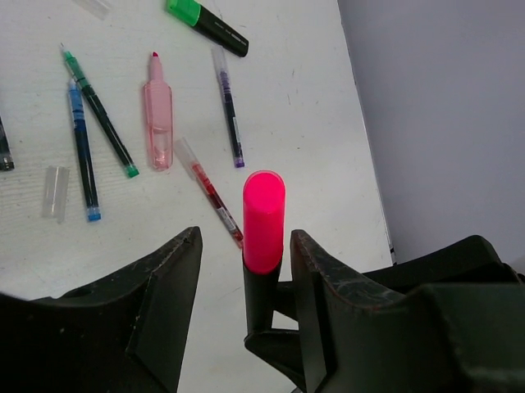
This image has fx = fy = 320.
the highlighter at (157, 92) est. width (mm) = 24
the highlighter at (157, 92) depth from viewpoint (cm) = 30.9
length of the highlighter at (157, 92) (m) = 0.117
